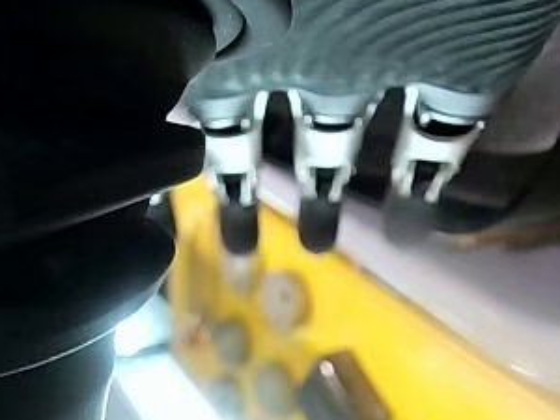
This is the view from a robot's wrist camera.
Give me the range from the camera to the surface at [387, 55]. 98 mm or so.
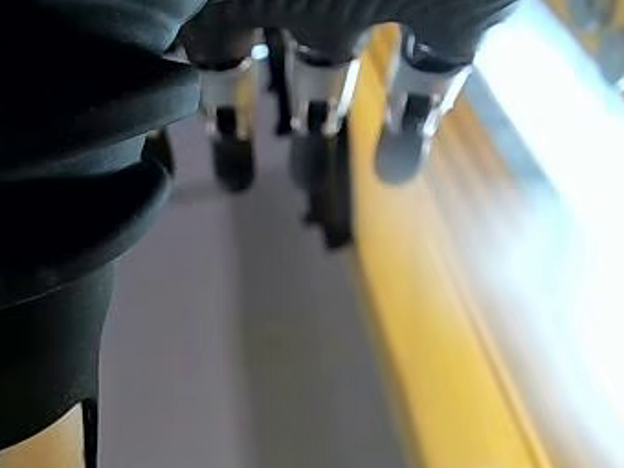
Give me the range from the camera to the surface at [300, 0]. 97 mm or so.
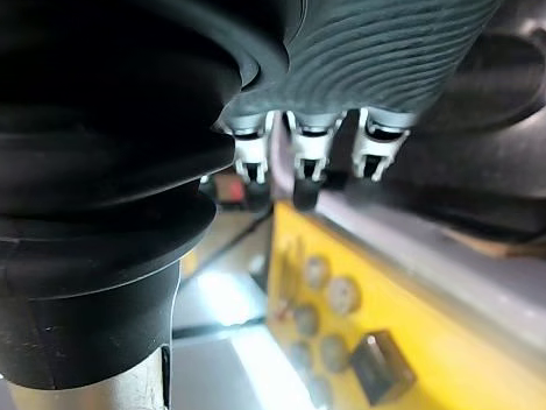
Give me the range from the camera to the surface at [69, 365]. 55 mm or so.
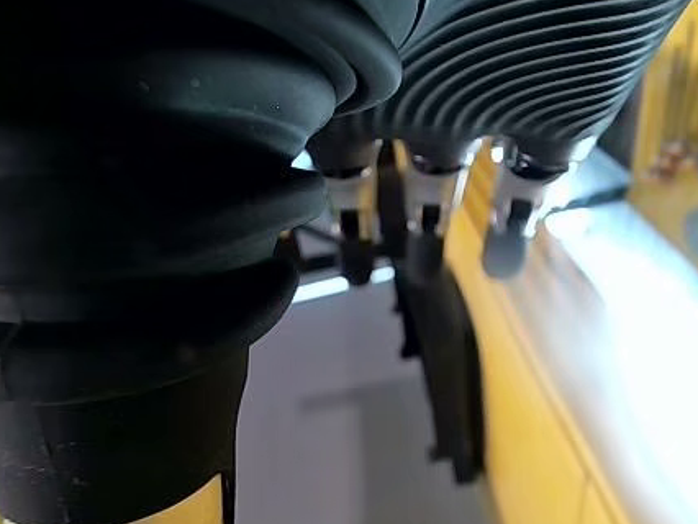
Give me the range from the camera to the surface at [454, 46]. 86 mm or so.
